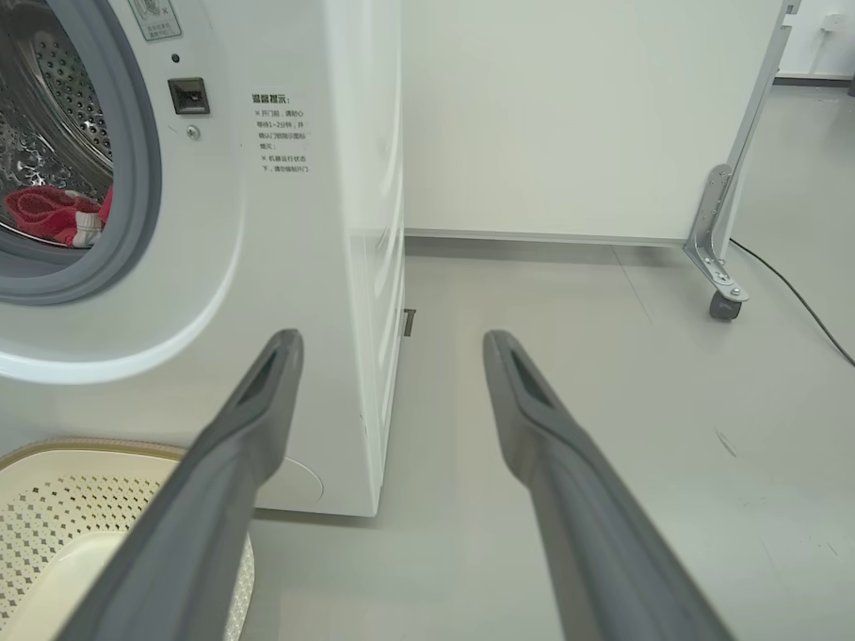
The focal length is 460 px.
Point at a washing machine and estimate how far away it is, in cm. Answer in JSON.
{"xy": [171, 91], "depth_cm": 26.5}
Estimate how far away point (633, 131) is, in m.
0.77
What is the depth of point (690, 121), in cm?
74.5
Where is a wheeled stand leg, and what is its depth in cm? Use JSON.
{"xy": [728, 300], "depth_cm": 75.4}
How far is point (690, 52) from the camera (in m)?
0.69
